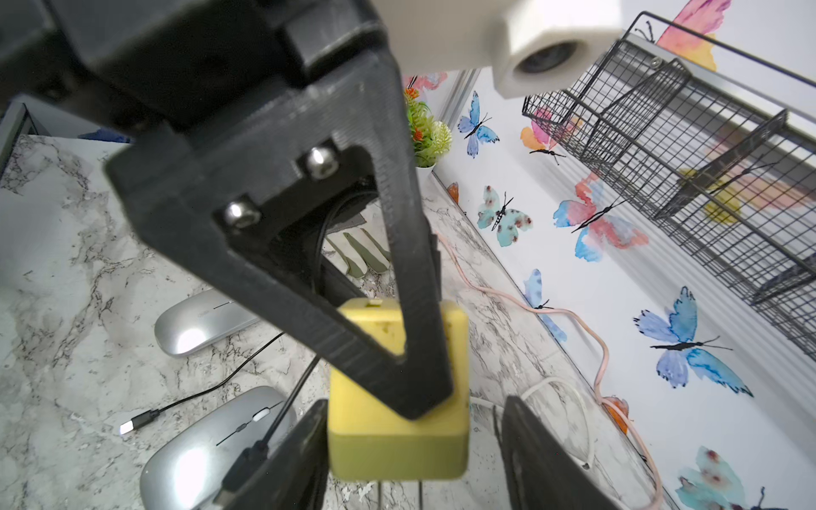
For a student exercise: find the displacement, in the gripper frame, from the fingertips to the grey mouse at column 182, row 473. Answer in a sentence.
Reaching the grey mouse at column 182, row 473 means the fingers travel 0.182 meters left, 0.159 meters down and 0.066 meters forward.
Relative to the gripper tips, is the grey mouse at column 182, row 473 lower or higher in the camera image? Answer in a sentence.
In the camera image, the grey mouse at column 182, row 473 appears lower than the gripper tips.
